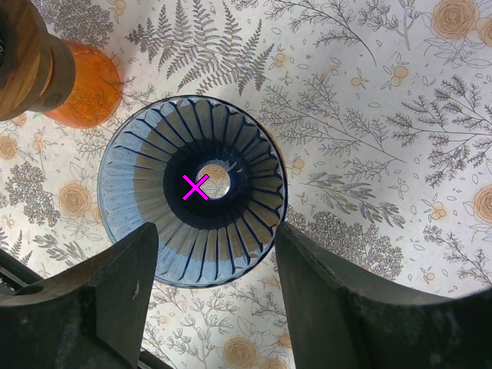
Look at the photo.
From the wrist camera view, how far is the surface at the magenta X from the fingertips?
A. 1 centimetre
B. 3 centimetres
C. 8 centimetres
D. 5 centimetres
C.

